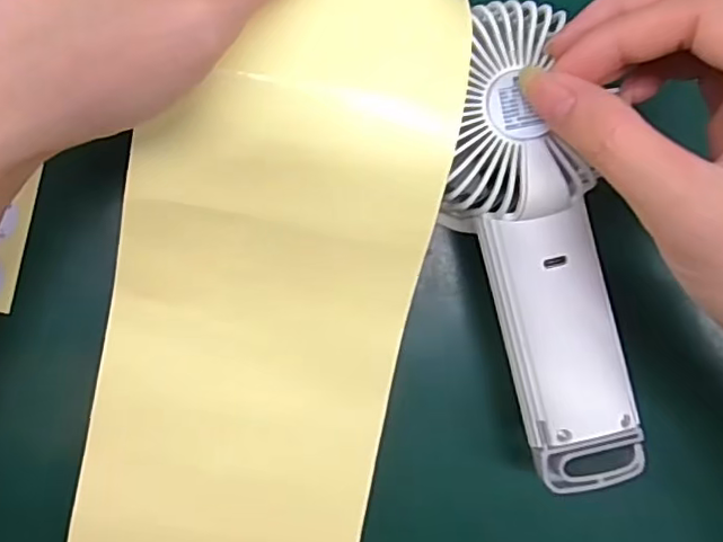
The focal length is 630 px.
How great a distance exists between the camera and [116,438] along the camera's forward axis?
241 mm

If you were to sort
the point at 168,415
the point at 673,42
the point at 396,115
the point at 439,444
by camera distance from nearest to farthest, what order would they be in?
the point at 673,42 → the point at 396,115 → the point at 168,415 → the point at 439,444

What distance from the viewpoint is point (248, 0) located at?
0.569 ft

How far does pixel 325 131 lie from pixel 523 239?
8.1 centimetres

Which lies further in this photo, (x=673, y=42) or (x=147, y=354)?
(x=147, y=354)

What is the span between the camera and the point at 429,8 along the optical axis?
0.218 metres

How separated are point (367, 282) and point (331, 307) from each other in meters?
0.016

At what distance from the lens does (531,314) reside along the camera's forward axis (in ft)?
0.790

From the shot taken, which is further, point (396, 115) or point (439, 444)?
point (439, 444)

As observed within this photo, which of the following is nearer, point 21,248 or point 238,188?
point 238,188

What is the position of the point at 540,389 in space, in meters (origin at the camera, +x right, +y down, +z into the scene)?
(0.062, 0.041, 0.245)

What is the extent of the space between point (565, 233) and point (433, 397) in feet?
0.283

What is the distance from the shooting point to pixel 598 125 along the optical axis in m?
0.196

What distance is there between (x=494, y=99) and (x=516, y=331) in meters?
0.084

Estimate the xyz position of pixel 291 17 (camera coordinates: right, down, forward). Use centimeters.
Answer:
(-2.4, -8.6, 20.4)

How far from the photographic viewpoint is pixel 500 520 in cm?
28.3

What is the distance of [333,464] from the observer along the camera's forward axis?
9.92 inches

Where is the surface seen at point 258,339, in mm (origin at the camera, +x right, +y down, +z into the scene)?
(-39, 25, 236)

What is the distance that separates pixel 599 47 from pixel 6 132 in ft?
0.586

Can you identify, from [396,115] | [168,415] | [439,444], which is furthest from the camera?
[439,444]

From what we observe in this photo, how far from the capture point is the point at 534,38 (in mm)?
225

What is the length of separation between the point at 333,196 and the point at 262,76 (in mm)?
49

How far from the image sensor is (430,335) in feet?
0.898
